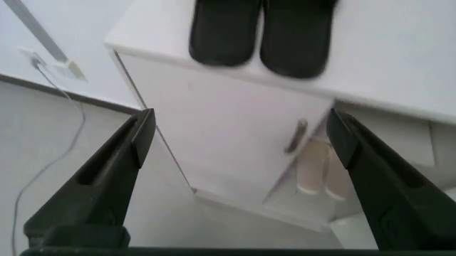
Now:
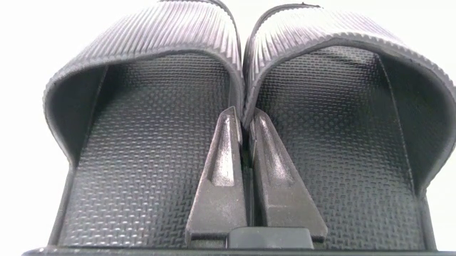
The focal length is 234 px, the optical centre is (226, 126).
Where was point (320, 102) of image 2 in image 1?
out of view
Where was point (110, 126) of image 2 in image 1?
out of view
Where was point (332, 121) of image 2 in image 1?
out of view
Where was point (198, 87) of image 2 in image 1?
out of view
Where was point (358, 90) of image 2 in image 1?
out of view
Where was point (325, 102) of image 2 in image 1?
out of view
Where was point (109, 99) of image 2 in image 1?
out of view
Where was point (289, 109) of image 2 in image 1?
out of view
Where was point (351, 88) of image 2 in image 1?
out of view
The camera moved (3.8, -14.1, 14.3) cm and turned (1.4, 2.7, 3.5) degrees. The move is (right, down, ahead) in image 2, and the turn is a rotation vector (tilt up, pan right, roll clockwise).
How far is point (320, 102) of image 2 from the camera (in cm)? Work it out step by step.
Match in image 1: out of view, so can't triangulate
Depth by eye: about 12.6 cm
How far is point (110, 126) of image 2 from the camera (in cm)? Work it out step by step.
Match in image 1: out of view, so can't triangulate
Depth by eye: about 12.0 cm
